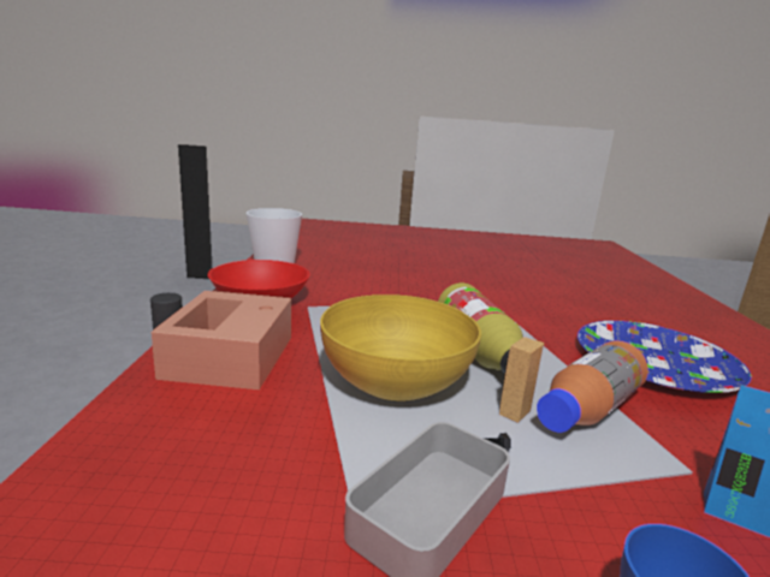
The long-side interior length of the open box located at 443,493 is 10 cm.
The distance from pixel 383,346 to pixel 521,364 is 15 cm.
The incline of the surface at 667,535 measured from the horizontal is 87 degrees.
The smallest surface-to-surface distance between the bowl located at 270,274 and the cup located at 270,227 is 5 cm.
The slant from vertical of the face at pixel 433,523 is 90 degrees.
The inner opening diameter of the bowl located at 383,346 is 14 cm.
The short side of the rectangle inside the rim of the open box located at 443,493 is 6 cm.
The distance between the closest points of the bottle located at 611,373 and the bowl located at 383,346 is 6 cm.
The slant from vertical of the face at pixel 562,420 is 0 degrees.
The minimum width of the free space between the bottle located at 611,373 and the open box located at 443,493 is 7 cm.
